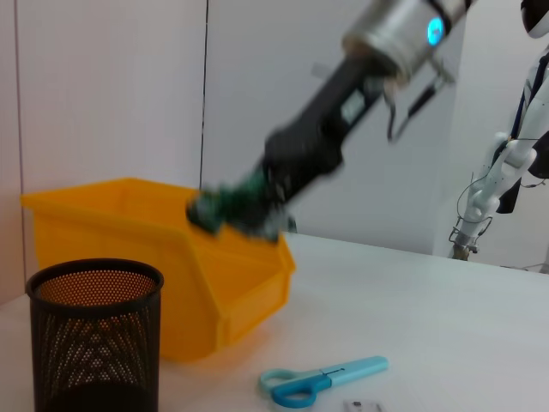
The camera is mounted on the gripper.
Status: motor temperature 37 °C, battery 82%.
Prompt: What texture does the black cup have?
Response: A mesh of small holes

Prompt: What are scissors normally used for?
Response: They are used for cutting things such as paper.

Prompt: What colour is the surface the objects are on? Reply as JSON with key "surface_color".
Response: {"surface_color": "white"}

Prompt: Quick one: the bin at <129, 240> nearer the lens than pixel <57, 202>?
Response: Yes

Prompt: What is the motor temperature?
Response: 37 °C

